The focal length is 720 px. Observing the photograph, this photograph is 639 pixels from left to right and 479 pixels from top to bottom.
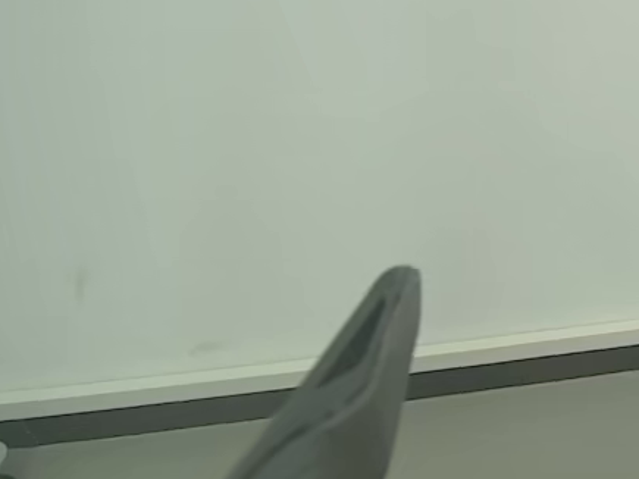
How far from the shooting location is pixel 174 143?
62.3cm

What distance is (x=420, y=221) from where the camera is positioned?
0.642 metres

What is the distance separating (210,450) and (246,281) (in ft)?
0.619

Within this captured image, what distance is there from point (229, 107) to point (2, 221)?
216mm

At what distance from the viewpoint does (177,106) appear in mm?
606

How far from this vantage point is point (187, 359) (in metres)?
0.749

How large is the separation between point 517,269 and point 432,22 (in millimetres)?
247

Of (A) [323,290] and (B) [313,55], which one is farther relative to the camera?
(A) [323,290]

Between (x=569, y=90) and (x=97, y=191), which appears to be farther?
(x=97, y=191)

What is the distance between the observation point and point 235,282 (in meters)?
0.693

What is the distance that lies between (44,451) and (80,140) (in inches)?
13.54

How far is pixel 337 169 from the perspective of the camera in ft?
2.037

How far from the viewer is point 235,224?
25.91 inches

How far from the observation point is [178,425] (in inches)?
30.95

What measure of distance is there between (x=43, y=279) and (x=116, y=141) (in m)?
0.158

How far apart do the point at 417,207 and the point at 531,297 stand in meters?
0.152

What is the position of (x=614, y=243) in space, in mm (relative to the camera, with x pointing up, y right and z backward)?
(-2, 275, -635)

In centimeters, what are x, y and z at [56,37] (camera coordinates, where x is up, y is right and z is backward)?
(14.3, -17.8, -58.6)

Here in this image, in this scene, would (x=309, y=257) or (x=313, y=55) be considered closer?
(x=313, y=55)

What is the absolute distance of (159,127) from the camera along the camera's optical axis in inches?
24.30

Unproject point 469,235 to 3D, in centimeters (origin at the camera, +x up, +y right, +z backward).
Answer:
(0.4, 13.4, -64.4)
